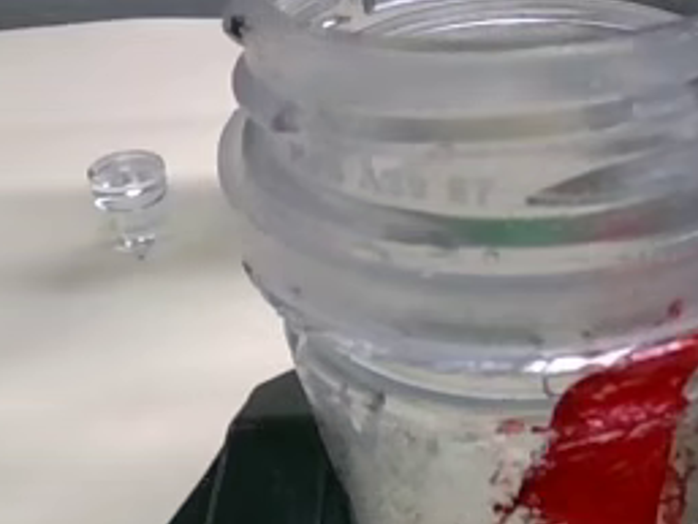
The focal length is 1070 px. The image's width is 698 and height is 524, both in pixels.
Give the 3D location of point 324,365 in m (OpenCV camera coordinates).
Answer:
(-0.001, 0.006, 0.066)

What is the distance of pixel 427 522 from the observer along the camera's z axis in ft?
0.22

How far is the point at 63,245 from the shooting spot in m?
0.42

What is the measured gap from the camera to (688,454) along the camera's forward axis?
0.06 meters

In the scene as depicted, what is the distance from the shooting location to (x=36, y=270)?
1.321 ft

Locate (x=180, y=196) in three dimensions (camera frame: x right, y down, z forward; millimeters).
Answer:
(-68, -26, 440)

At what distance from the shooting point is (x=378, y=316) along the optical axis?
0.06 metres

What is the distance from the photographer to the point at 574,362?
59mm

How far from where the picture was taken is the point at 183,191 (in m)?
0.44

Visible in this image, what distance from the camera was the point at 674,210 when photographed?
0.06 metres

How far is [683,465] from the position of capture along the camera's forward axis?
0.208 feet

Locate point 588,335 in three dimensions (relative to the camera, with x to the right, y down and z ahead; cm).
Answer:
(1.3, 0.4, 5.9)
